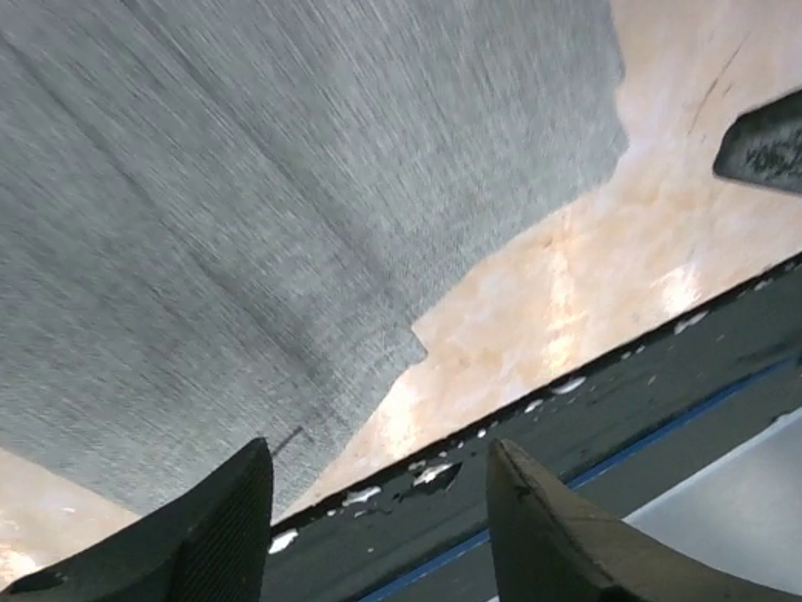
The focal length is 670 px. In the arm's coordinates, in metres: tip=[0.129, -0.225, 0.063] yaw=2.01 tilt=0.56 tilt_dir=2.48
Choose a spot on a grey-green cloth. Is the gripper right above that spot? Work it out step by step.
Grey-green cloth: pixel (107, 216)
Spot straight below the gripper: (288, 342)
Gap right in the picture: about -0.039 m
Gap up in the picture: about 0.046 m
Picture right, in the arm's axes = (cos(yaw), sin(yaw)) = (cos(2.01), sin(2.01)) = (-0.425, 0.905)
Picture up, in the arm's axes = (-sin(yaw), cos(yaw)) = (-0.905, -0.425)
Move = gap right * picture right + gap up * picture up = -0.039 * (-0.425, 0.905) + 0.046 * (-0.905, -0.425) = (-0.025, -0.055) m
Goal = tip + move = (0.129, -0.225) + (-0.025, -0.055) = (0.104, -0.280) m
Length of the move = sqrt((-0.025)^2 + (-0.055)^2) = 0.060 m
Lined up (within 0.02 m)? 0.060 >= 0.02, so no
